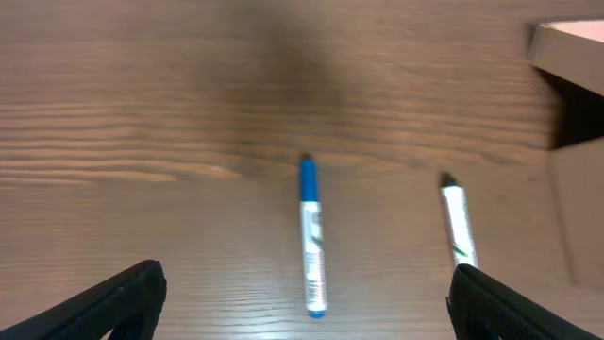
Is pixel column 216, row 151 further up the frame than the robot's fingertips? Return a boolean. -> True.
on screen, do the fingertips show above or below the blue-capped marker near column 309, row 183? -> Below.
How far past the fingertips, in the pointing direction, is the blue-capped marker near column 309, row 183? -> Around 17.6 cm.
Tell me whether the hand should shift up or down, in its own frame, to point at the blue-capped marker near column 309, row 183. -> Down.
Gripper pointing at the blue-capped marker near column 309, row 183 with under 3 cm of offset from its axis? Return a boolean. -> False
